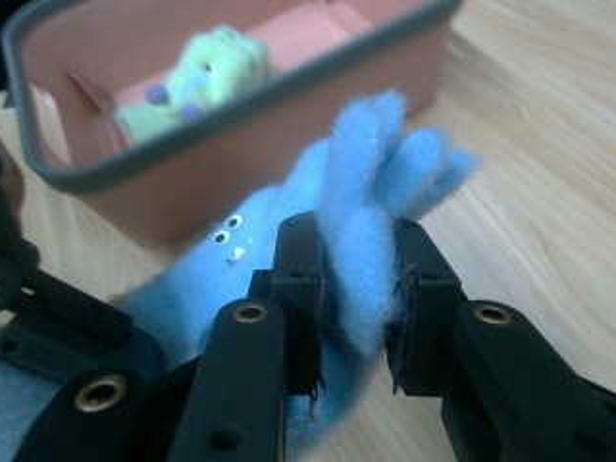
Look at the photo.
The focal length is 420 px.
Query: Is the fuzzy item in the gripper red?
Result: No, it's blue
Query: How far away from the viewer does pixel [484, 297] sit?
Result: 0.227 metres
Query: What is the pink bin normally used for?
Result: Storing things
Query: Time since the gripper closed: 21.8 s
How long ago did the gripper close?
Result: The gripper closed 21.8 s ago.
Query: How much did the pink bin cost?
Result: Can't tell from the photo
